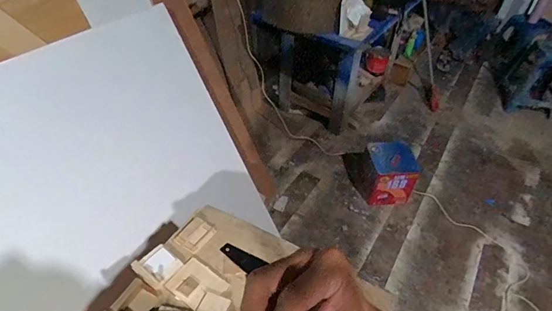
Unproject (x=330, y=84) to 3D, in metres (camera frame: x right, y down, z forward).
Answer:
(0.357, -0.469, 2.364)

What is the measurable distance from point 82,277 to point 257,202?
72.8 centimetres

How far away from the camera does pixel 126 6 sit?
1.466 meters

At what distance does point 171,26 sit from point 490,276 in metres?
1.740

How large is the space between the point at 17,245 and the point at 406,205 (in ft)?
5.764

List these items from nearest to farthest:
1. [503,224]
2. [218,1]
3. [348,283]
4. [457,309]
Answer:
1. [348,283]
2. [457,309]
3. [503,224]
4. [218,1]

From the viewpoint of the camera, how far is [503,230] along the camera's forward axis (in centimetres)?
189.4

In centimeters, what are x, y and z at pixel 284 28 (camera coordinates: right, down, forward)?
(5.2, -77.1, 218.1)

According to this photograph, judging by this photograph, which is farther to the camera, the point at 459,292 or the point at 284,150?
the point at 284,150

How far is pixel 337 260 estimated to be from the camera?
0.266 m

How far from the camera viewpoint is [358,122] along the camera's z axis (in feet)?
8.421

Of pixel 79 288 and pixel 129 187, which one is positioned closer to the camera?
pixel 79 288

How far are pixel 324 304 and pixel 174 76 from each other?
1261mm

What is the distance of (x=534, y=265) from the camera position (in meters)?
1.724

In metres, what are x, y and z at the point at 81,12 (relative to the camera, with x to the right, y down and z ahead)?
(-0.695, -0.511, 1.281)

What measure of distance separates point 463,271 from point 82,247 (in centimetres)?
158.6

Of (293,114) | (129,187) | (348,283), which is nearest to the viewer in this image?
(348,283)

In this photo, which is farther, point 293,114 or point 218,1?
point 293,114

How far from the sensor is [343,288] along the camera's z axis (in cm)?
26.0

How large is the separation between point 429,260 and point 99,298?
139.9 cm

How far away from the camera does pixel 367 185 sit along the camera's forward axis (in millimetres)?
2082

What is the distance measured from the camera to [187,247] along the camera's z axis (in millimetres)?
869

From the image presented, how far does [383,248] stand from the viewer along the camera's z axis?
170.2 cm
